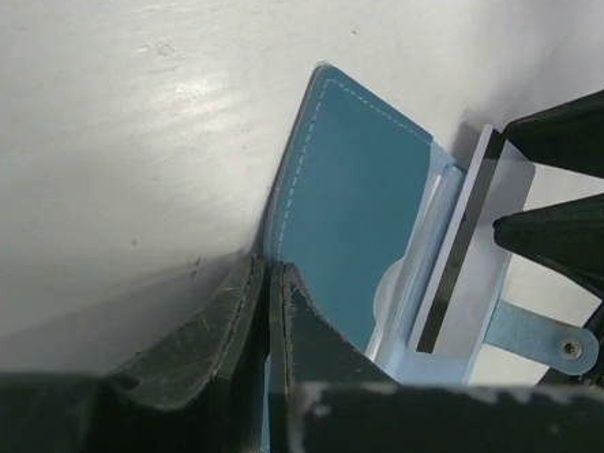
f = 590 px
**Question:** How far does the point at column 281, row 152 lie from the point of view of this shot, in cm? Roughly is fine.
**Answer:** 15 centimeters

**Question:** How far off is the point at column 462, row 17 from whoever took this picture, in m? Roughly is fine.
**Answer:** 0.20 meters

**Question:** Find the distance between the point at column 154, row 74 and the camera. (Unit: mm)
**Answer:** 119 millimeters

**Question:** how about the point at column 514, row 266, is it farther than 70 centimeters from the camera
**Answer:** no

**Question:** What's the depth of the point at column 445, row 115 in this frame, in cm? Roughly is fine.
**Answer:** 21 centimeters

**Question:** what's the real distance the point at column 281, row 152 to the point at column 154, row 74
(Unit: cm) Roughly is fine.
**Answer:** 4 centimeters

